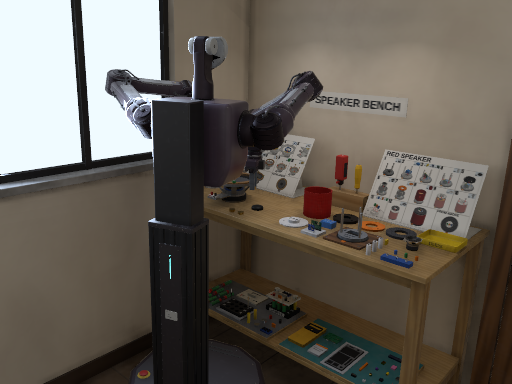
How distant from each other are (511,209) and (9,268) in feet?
6.258

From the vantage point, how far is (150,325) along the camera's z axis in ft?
8.001

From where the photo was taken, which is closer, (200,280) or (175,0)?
(200,280)

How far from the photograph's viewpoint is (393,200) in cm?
197.4

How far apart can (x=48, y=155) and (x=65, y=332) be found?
762mm

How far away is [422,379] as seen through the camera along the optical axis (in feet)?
6.198

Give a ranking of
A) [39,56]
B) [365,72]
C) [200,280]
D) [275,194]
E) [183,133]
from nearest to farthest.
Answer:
[183,133]
[200,280]
[39,56]
[365,72]
[275,194]

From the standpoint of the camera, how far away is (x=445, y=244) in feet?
5.514

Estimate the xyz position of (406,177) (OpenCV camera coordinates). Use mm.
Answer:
(612, -59, 1975)

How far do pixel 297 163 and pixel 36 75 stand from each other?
1.170 m

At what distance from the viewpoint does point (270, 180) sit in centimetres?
236.8

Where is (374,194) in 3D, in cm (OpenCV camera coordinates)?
(49.6, 1.0, 203.2)

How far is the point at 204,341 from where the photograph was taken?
167.1cm

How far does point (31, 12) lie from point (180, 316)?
1.230 m

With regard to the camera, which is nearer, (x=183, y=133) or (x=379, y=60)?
(x=183, y=133)

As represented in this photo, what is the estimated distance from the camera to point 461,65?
1872 millimetres

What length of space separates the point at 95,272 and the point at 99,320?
238mm

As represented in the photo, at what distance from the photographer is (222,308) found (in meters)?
2.323

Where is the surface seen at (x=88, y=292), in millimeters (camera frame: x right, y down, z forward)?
(-734, 440, 2127)

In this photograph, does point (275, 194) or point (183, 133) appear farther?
point (275, 194)

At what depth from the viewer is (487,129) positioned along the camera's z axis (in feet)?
6.076

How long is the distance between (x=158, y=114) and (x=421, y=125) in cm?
113.5

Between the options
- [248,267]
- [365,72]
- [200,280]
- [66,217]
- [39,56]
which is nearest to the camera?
[200,280]
